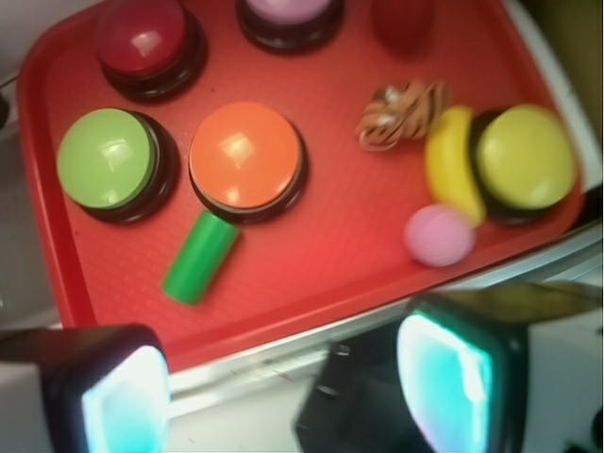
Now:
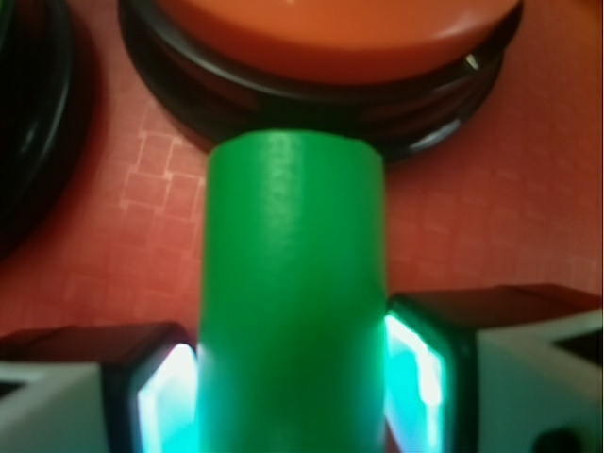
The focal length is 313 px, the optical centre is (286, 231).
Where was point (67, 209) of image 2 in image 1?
[163, 209]
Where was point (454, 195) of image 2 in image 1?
[276, 236]
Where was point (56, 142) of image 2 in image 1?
[166, 192]
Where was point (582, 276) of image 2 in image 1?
[314, 274]
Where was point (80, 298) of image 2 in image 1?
[161, 236]
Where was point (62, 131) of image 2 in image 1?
[168, 189]
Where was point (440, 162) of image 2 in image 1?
[276, 225]
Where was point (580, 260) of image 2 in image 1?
[315, 268]
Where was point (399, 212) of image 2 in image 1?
[258, 237]
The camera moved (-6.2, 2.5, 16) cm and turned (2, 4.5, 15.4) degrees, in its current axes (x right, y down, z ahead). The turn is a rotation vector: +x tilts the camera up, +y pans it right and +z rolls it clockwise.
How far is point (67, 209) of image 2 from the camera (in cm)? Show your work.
Same point in image 1: (163, 209)
Lens distortion: too large to triangulate
Depth by eye: about 7.0 cm
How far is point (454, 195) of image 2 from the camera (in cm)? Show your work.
Same point in image 1: (276, 236)
Lens distortion: small
Corrected for the turn = (276, 236) rotated by (-2, -4.5, -15.4) degrees = (255, 253)
Disparity in x = 255 - 454 = -199 px
Pixels from centre = 255 - 286 = -31 px
Depth = (focal length * move right - pixels from centre * move ahead) / disparity = (313 * (-6.2) - (-31) * 16) / (-199) = (-1940.6 - (-496)) / (-199) = -1444.6 / (-199) = 7.3 cm
